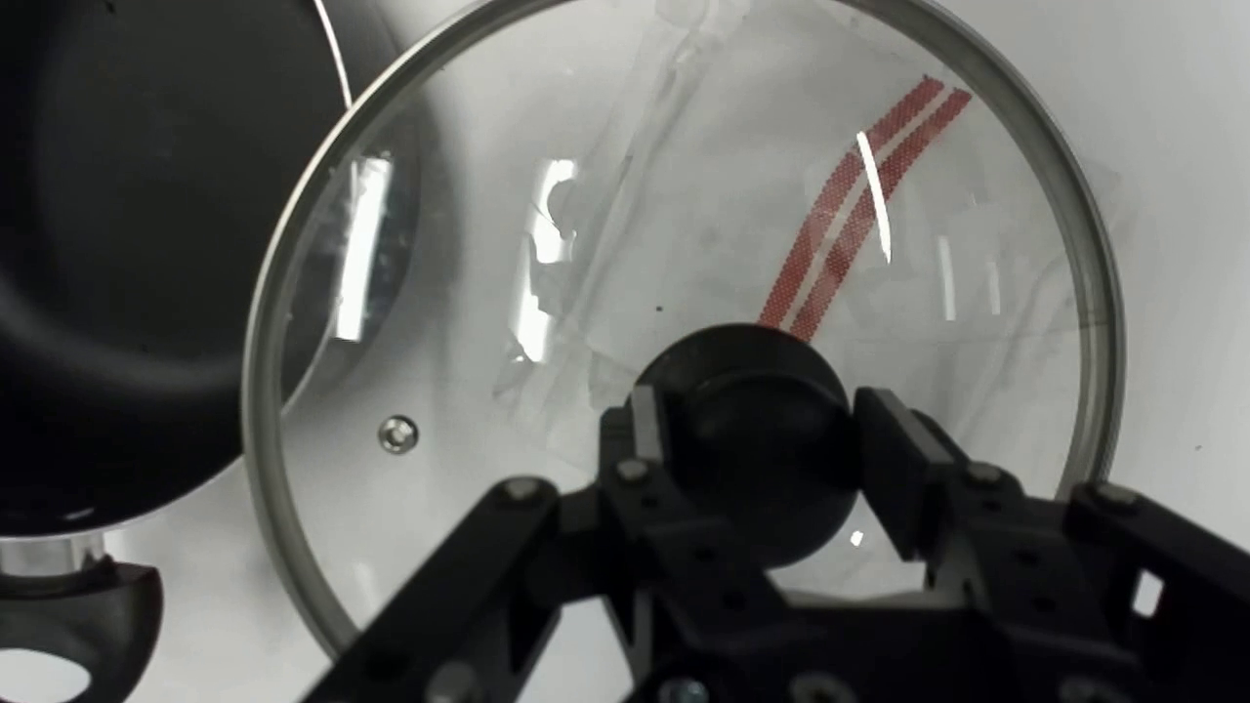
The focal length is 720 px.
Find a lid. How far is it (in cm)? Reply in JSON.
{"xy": [735, 164], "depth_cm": 28.5}
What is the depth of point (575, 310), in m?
0.308
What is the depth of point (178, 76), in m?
0.314
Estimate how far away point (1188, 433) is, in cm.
32.9
